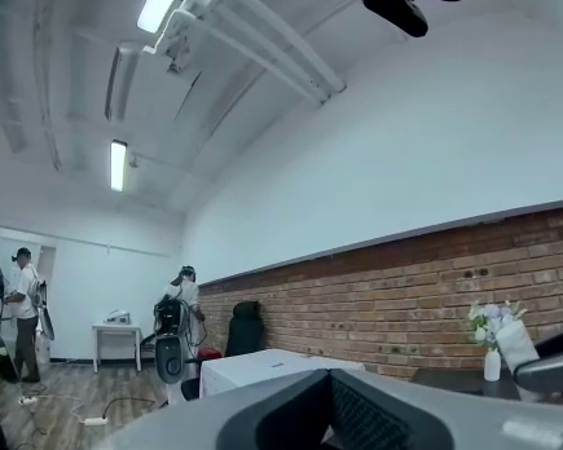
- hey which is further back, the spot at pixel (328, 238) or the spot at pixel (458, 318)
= spot at pixel (328, 238)
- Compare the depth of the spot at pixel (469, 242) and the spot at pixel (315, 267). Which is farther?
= spot at pixel (315, 267)
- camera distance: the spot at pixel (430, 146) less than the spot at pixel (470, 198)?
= no
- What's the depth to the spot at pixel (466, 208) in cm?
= 60
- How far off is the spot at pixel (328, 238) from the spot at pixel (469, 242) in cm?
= 75
